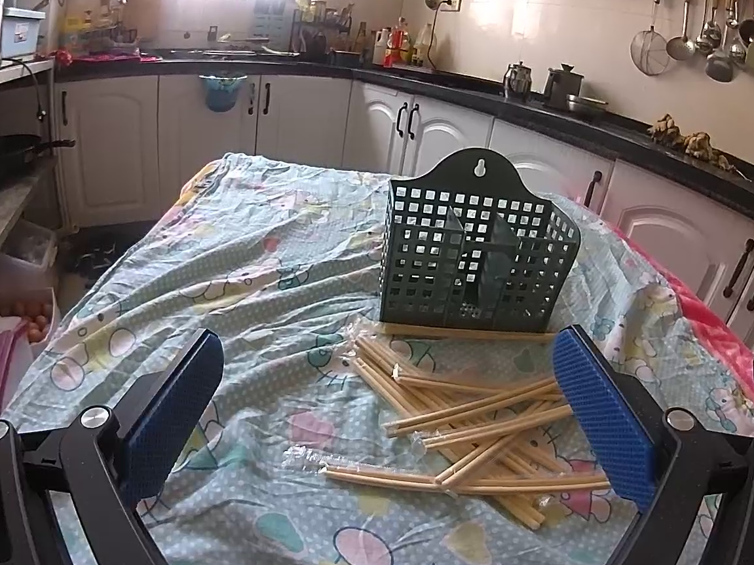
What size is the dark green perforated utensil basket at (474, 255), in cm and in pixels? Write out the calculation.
Real size ≈ 17.7 cm
Edges: (477, 330), (485, 149)
Size in the image = √((485 − 477)² + (330 − 149)²) = 181 px
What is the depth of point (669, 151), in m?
0.837
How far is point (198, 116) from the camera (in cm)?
140.7
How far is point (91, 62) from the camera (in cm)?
109.2
